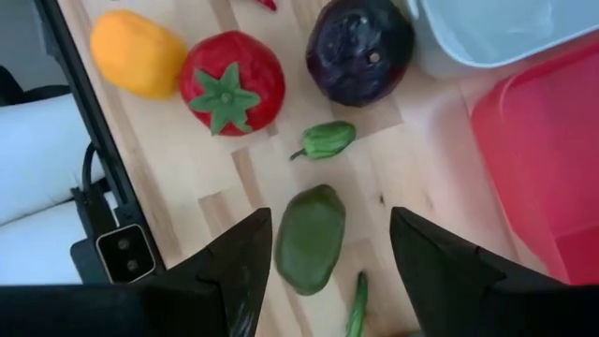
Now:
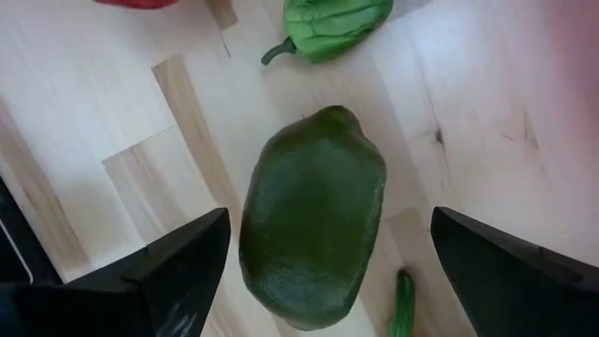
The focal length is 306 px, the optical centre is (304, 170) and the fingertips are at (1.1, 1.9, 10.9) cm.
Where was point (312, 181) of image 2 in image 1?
[311, 223]
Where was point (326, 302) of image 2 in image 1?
[313, 278]
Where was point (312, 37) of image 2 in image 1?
[314, 151]
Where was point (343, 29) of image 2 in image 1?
[329, 148]
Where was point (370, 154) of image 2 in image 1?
[339, 212]
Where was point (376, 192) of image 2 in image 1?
[339, 230]
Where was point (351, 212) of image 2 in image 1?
[328, 239]
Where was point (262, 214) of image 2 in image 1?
[287, 238]
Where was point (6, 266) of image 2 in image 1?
[138, 255]
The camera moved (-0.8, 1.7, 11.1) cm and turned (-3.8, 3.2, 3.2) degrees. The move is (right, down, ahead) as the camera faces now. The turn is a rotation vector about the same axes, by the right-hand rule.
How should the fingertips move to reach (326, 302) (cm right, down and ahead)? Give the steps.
Match in image 1: (313, 278)
Lens distortion: small
Without the rotation = (313, 278) rotated by (3.8, -3.2, -3.2) degrees = (301, 255)
Parallax in y = 255 - 302 = -47 px
Pixels from centre = 255 - 170 = 85 px
Depth = (focal length * move down - pixels from centre * move ahead) / parallax = (306 * 1.7 - 85 * 11.1) / (-47) = (520.2 - 943.5) / (-47) = -423.3 / (-47) = 9.0 cm
Right of the camera = (x - centre x) * depth / focal length = (326 - 304) * 9.0 / 306 = 0.6 cm
Down from the camera = (y - centre y) * depth / focal length = (302 - 170) * 9.0 / 306 = 3.9 cm
From the fingertips = (right, down, depth) - fingertips = (0.6, 3.9, 9.0) - (1.1, 1.9, 10.9) = (-0.5, 2.0, -1.9) cm
Between the fingers? maybe
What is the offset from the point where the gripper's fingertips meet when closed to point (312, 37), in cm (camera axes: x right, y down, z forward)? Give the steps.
Match in image 1: (314, 151)
Lens distortion: small
Without the rotation = (314, 151) rotated by (3.8, -3.2, -3.2) degrees = (295, 130)
Parallax in y = 130 - 37 = 93 px
Pixels from centre = 130 - 170 = -40 px
Depth = (focal length * move down - pixels from centre * move ahead) / parallax = (306 * 1.7 - (-40) * 11.1) / 93 = (520.2 - (-444)) / 93 = 964.2 / 93 = 10.4 cm
Right of the camera = (x - centre x) * depth / focal length = (312 - 304) * 10.4 / 306 = 0.3 cm
Down from the camera = (y - centre y) * depth / focal length = (37 - 170) * 10.4 / 306 = -4.5 cm
From the fingertips = (right, down, depth) - fingertips = (0.3, -4.5, 10.4) - (1.1, 1.9, 10.9) = (-0.8, -6.4, -0.5) cm
Between the fingers? no
